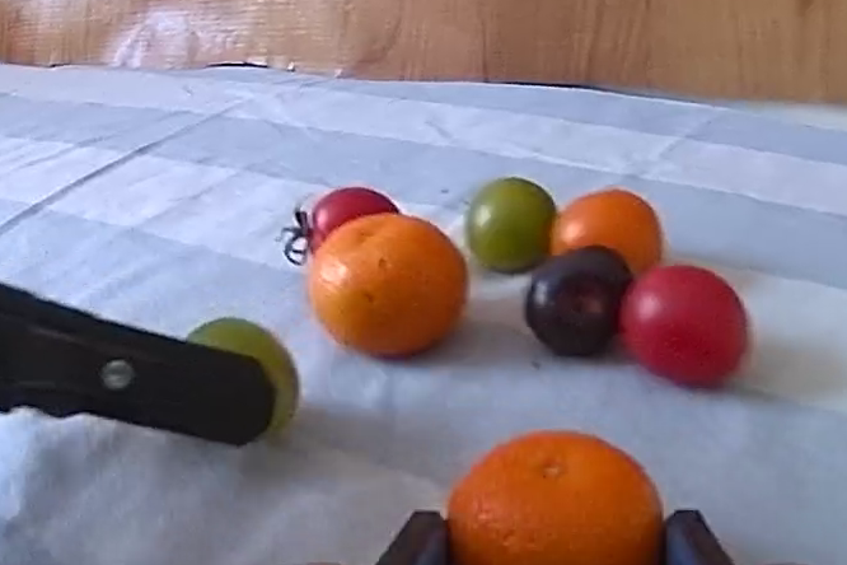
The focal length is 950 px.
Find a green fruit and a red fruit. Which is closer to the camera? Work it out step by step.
Green fruit: pixel (511, 213), depth ≈ 27.8 cm
Red fruit: pixel (682, 316), depth ≈ 21.8 cm
Comparison: 21.8 < 27.8
Closer: red fruit
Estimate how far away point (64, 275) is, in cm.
29.5
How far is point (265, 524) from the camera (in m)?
0.191
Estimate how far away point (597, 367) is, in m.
0.238
